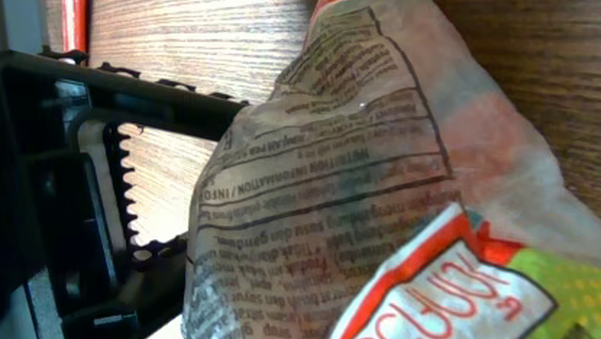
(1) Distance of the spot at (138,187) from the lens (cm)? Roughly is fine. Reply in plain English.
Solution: The spot at (138,187) sits 26 centimetres from the camera.
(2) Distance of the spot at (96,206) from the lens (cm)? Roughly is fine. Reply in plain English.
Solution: The spot at (96,206) sits 9 centimetres from the camera.
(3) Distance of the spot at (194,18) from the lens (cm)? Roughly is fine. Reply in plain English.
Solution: The spot at (194,18) sits 18 centimetres from the camera.
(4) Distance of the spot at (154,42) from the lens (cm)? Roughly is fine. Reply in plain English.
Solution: The spot at (154,42) sits 22 centimetres from the camera.
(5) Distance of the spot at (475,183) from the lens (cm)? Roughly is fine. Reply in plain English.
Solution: The spot at (475,183) sits 7 centimetres from the camera.
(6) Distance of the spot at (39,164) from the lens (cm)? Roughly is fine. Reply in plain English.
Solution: The spot at (39,164) sits 8 centimetres from the camera.
